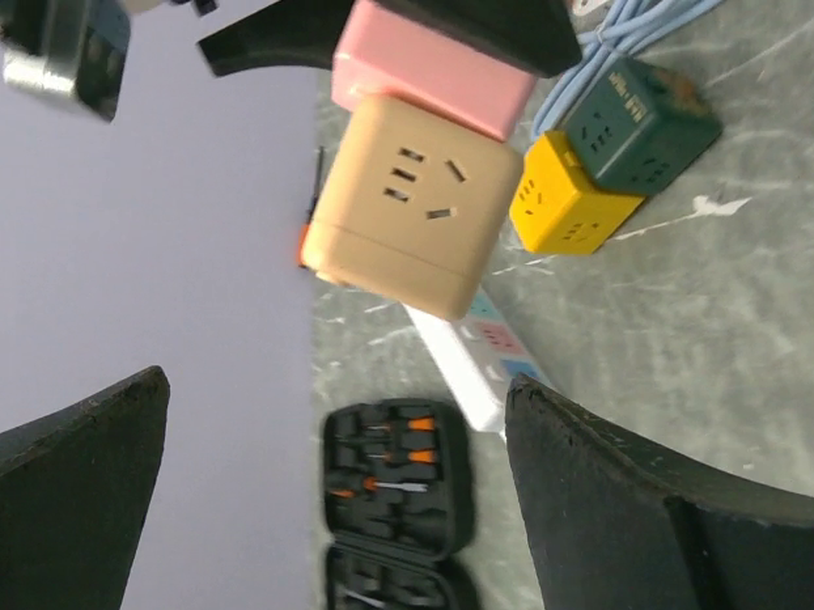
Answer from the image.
### In the robot's view, is the green cube @ (640,127) narrower than 5.3 inches?
Yes.

### For the green cube @ (640,127), the stationary target, which direction must the black plastic tool case @ (397,477) be moved horizontally in the image?
Right.

### The black plastic tool case @ (397,477) doesn't move, so does the tan plastic cube adapter have to travel farther from the camera or closer to the camera to get to it?
Farther.

### To reach the tan plastic cube adapter, does the green cube @ (640,127) need to go left or right, judging by the image?
Left.

### Does the tan plastic cube adapter have a width smaller than 3 inches?
Yes.

